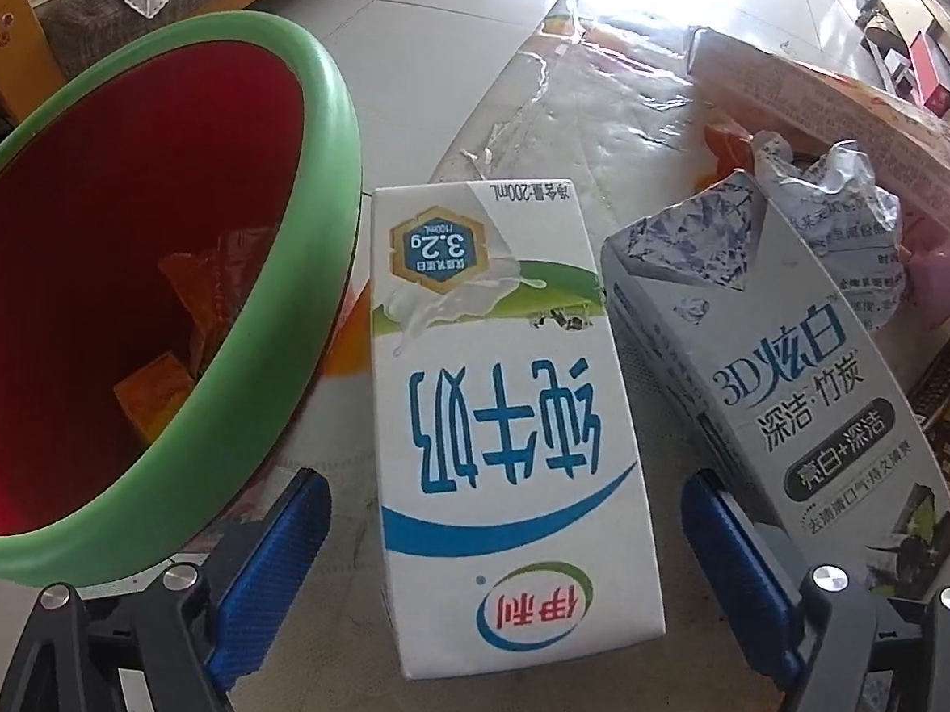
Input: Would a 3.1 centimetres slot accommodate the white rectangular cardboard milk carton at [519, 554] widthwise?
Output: No
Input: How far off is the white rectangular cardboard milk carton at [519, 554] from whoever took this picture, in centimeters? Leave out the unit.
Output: 8
